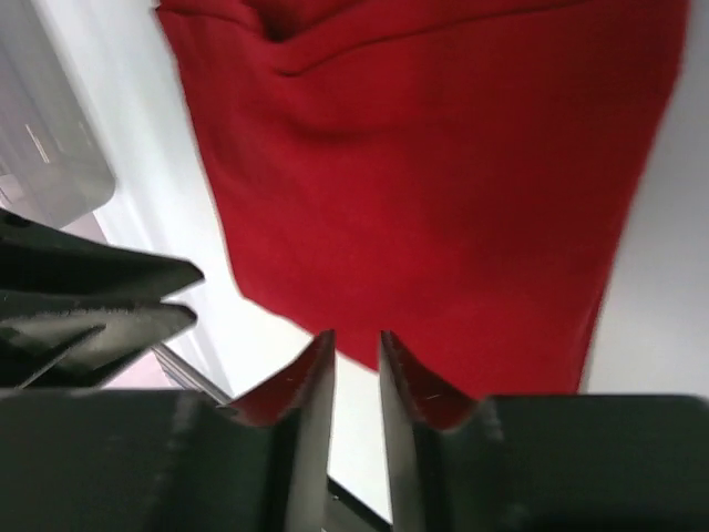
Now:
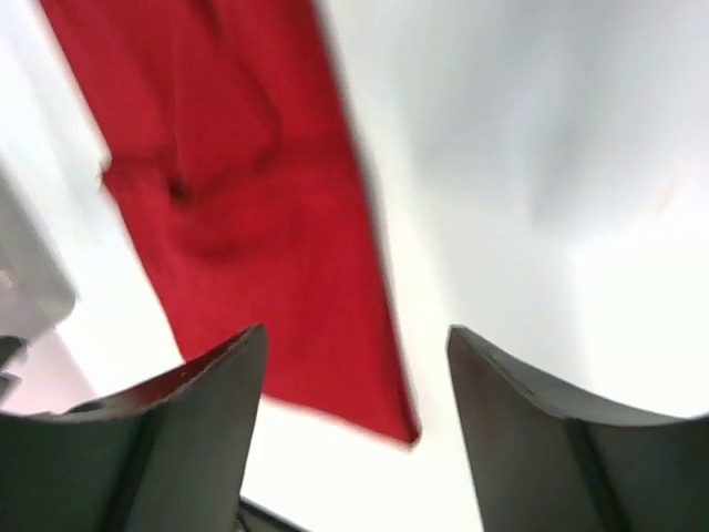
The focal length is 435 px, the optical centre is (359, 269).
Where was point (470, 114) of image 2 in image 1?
out of view
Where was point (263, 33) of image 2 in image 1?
out of view
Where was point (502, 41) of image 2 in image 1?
out of view
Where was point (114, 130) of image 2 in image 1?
out of view
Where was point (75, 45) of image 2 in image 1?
out of view
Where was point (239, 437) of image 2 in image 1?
on the gripper
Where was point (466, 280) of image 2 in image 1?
out of view
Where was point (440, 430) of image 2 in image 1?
hidden
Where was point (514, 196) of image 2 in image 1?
out of view
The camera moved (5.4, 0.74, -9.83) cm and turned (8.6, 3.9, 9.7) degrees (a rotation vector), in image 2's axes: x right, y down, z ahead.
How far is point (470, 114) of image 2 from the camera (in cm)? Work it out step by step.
Same point in image 1: out of view, so can't triangulate
Estimated depth: about 17.1 cm
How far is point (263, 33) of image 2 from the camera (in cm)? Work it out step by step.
Same point in image 1: out of view, so can't triangulate
Estimated depth: about 19.2 cm
